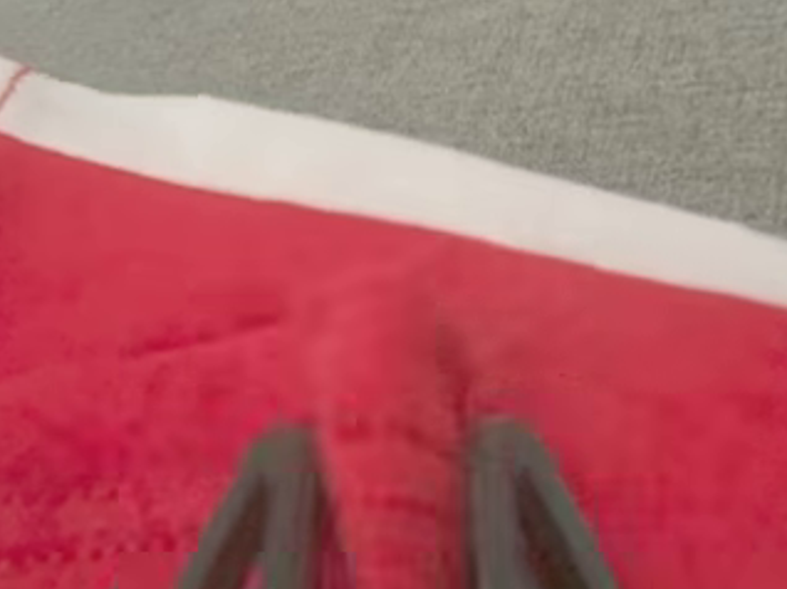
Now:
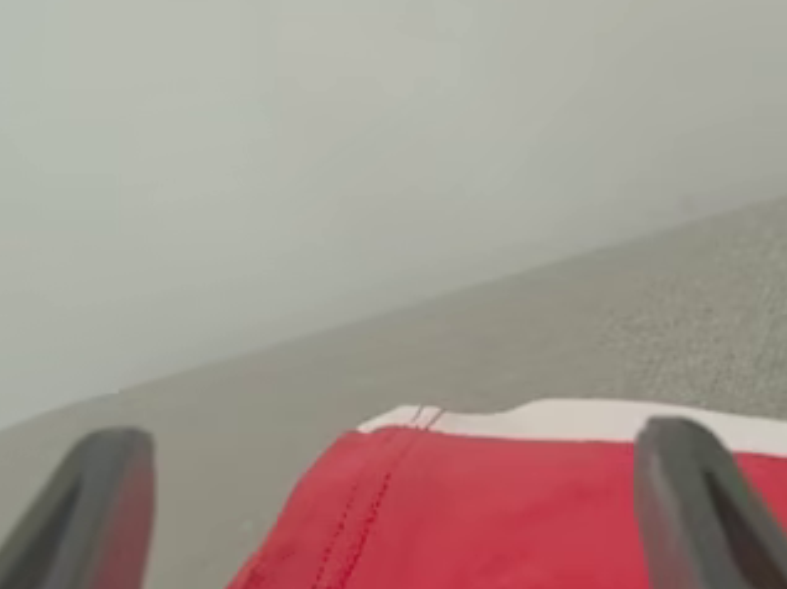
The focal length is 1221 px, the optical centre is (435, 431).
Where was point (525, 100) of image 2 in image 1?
out of view
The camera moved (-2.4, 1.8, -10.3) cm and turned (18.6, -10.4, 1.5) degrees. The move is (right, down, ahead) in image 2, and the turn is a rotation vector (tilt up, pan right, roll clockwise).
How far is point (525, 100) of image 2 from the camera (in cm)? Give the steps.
Match in image 1: out of view, so can't triangulate
Depth ~ 59.1 cm
